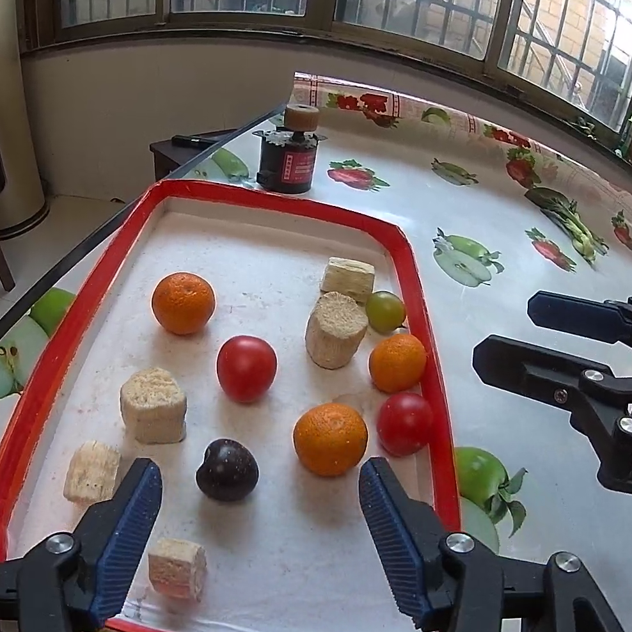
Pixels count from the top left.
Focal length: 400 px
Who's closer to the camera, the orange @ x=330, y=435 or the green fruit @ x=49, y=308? I'd say the orange.
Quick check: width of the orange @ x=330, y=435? I'd say 3.4 centimeters.
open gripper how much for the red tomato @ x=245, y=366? The red tomato @ x=245, y=366: about 3.0 centimeters.
